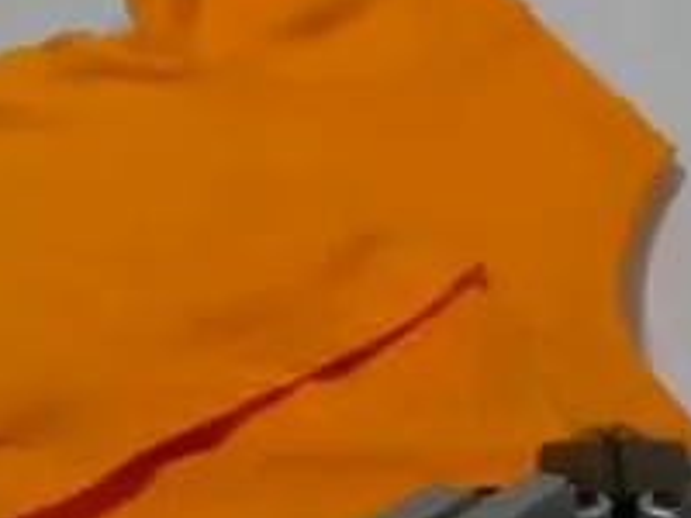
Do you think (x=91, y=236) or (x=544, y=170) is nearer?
(x=544, y=170)

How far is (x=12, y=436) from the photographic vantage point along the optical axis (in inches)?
13.84

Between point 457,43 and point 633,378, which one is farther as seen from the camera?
point 457,43

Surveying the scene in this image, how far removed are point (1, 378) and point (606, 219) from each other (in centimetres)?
19.2

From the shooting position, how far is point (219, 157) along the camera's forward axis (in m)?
0.43

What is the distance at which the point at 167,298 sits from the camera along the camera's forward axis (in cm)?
37.9

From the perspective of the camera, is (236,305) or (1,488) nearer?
(1,488)

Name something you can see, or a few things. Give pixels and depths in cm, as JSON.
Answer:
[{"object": "orange hem", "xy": [63, 353], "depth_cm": 37.4}]

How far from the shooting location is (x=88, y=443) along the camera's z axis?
1.118ft

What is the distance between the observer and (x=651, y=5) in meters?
0.43

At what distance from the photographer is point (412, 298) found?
1.133 ft

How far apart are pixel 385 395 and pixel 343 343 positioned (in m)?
0.02

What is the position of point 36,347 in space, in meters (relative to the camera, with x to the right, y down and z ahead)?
(-0.094, 0.027, 0.380)

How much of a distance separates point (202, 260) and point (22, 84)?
15.7 cm

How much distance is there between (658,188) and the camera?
358 millimetres

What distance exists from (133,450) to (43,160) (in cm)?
16.5

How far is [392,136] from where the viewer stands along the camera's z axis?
0.41 meters

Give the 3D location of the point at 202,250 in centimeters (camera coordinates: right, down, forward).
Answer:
(-4.5, -0.3, 39.2)
